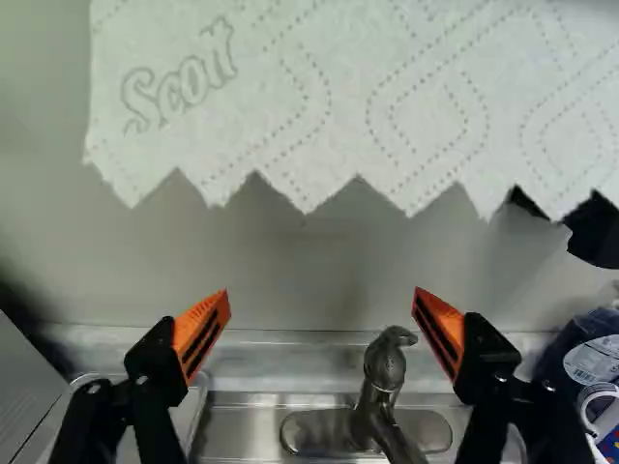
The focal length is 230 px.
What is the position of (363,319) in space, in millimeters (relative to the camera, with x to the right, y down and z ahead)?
(74, 129, 384)

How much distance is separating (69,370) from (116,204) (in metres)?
0.351

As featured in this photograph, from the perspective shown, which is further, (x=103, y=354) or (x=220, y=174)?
(x=103, y=354)

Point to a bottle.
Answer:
(588,358)

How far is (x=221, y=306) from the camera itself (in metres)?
0.172

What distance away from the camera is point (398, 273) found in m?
0.333

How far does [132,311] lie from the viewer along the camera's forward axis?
0.370m

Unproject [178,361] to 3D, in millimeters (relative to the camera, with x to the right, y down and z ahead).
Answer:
(-71, 61, 118)

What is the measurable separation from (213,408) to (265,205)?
0.344m

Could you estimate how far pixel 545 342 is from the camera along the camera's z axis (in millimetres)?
396

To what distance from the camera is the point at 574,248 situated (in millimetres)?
216

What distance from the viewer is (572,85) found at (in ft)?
0.182

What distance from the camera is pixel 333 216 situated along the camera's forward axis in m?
0.285

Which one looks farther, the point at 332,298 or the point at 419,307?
the point at 332,298

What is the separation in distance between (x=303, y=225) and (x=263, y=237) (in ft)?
0.179

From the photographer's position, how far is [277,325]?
389mm

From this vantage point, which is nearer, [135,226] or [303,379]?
[135,226]

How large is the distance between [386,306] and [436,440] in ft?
0.681
